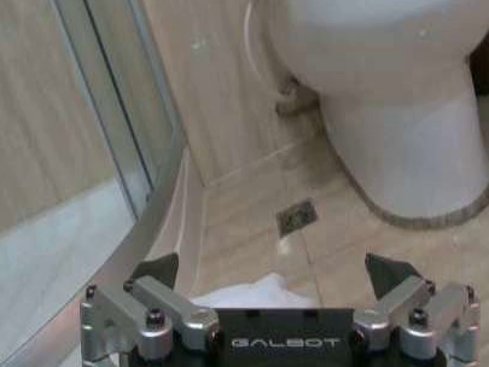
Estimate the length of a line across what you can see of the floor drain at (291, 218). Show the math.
Actual size ≈ 9.9 cm
Endpoints: (278, 225), (314, 208)
Size in the image = √((314 − 278)² + (225 − 208)²) = 40 px
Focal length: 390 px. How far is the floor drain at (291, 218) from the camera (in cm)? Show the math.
Depth = focal length × actual size ÷ size in the image = 390 × 9.9 ÷ 40 = 96.5 cm
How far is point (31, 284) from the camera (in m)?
1.063
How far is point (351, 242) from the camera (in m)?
0.867
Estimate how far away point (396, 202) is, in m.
0.829
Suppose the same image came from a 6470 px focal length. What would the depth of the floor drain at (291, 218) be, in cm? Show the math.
Depth = focal length × actual size ÷ size in the image = 6470 × 9.9 ÷ 40 = 1601.3 cm
